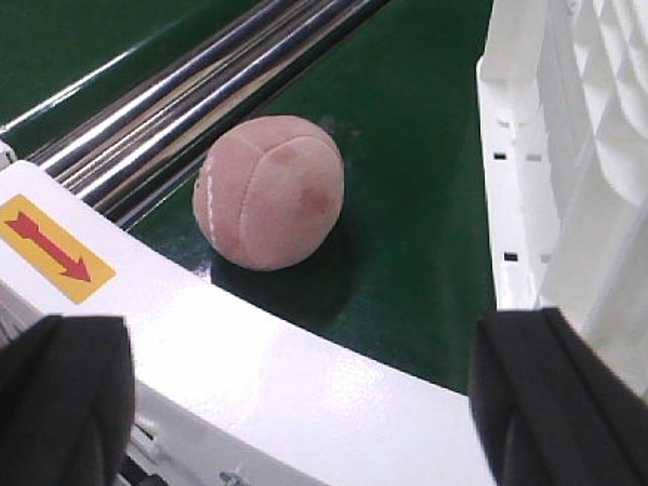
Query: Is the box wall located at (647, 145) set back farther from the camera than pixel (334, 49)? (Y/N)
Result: N
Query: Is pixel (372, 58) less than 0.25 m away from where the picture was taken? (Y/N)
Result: N
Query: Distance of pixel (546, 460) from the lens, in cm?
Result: 8.2 cm
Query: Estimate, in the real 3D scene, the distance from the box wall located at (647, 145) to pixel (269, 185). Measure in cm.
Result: 19.4 cm
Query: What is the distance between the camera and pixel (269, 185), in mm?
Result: 364 mm
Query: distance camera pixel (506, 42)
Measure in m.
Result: 0.460 m
